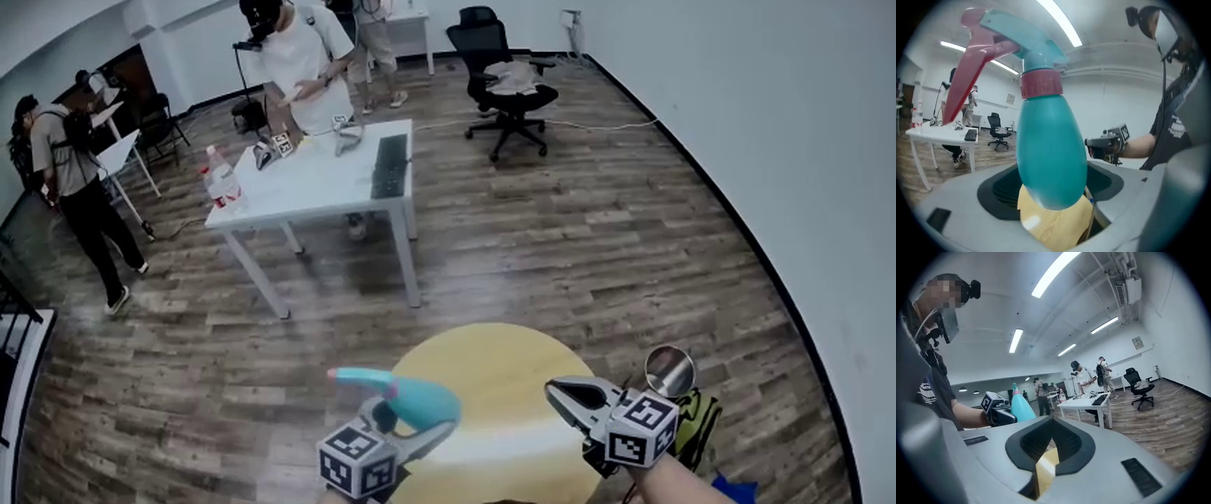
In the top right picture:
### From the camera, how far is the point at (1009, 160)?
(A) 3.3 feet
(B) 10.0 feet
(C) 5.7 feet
C

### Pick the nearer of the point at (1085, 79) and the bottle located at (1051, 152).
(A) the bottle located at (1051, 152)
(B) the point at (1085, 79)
A

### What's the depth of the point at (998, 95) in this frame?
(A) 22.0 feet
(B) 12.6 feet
B

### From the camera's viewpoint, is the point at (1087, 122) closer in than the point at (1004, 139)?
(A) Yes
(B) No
A

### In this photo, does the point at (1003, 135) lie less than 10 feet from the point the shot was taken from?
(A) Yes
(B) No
A

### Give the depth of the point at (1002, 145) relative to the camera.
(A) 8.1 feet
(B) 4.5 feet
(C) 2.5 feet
A

